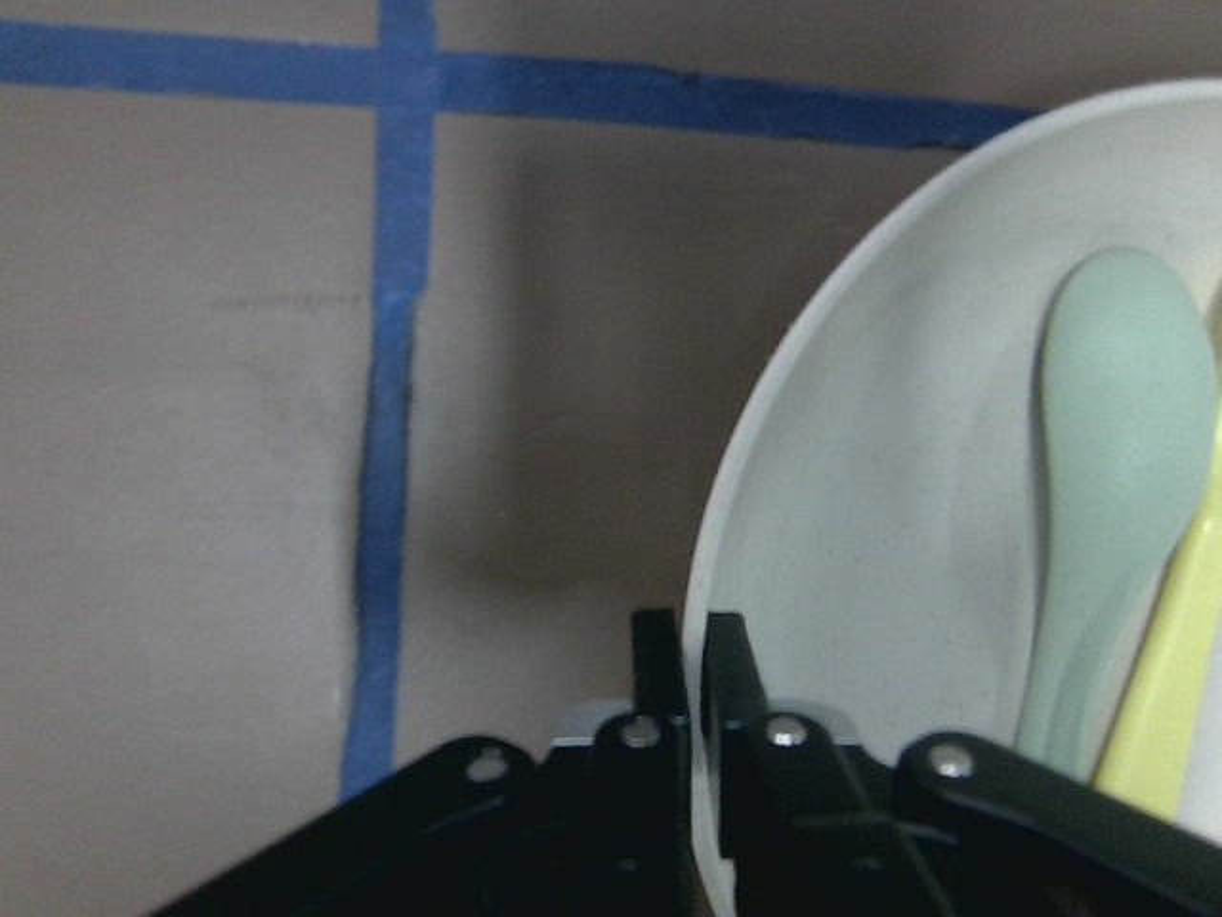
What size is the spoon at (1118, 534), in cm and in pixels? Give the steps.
Physical size ≈ 9.5 cm
Opposite edges: (1106, 724), (1136, 252)
Apparent size = √((1136 - 1106)² + (724 - 252)²) = 473 px
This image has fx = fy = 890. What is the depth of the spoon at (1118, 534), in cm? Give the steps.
Depth = focal length × physical size / apparent size = 890 × 9.5 / 473 = 17.9 cm
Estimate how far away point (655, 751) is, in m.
0.109
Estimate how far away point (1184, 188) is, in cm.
16.2
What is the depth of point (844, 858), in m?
0.083
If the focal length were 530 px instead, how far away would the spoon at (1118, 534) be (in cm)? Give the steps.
Depth = focal length × physical size / apparent size = 530 × 9.5 / 473 = 10.6 cm
